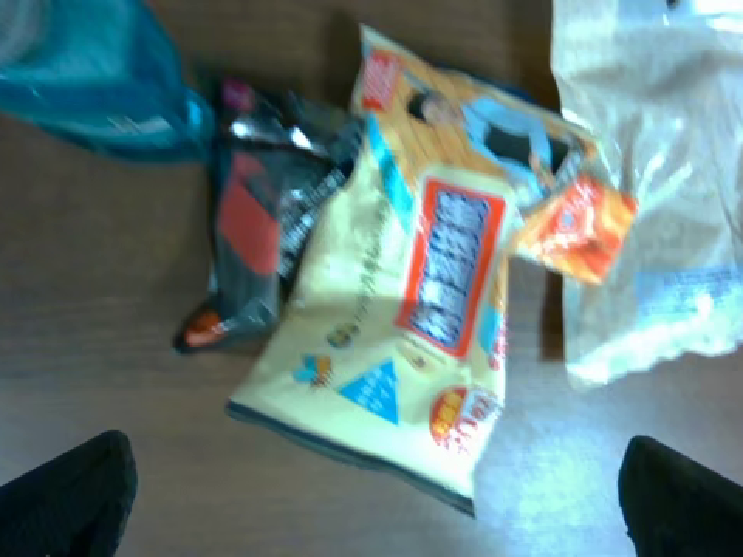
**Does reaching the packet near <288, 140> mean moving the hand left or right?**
Left.

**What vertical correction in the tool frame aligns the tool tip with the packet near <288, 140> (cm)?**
Up 3 cm.

